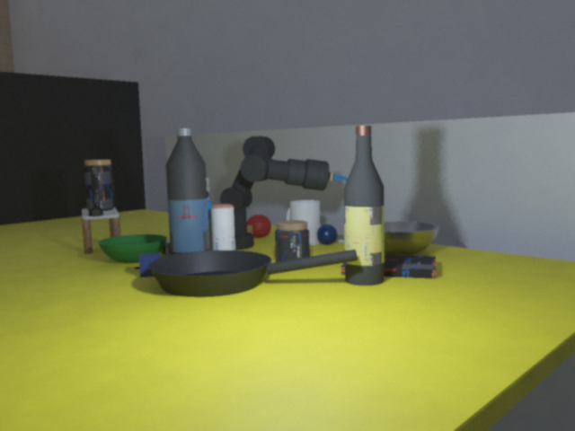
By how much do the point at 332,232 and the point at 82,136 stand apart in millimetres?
1296

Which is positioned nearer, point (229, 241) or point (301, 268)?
point (301, 268)

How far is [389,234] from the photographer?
4.098 feet

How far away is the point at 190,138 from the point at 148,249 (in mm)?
278

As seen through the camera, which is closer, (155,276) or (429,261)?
(155,276)

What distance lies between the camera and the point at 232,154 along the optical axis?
218.3 cm

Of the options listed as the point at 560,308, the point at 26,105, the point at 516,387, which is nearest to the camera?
the point at 516,387

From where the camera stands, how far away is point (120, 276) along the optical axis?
114.6 cm

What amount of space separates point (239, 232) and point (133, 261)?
29.1 centimetres

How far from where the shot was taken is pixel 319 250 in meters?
1.380

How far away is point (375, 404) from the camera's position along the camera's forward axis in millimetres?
552

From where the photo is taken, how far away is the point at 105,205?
1495 millimetres

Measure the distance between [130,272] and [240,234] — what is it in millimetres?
336

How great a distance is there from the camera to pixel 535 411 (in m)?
1.427

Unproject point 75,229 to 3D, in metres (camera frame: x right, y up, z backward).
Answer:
(-0.735, -0.048, -1.855)

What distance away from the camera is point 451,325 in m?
0.785

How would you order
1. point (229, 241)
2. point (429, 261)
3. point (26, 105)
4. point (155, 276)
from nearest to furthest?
1. point (155, 276)
2. point (429, 261)
3. point (229, 241)
4. point (26, 105)

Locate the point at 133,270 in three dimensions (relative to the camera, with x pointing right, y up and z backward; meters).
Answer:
(-0.343, -0.123, -1.195)

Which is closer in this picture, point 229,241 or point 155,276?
point 155,276

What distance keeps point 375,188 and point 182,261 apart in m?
0.435

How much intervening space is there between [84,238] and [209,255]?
42.8 centimetres

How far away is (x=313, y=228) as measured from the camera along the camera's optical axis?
1445mm

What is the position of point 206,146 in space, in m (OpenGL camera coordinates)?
(-0.348, 0.295, -2.298)
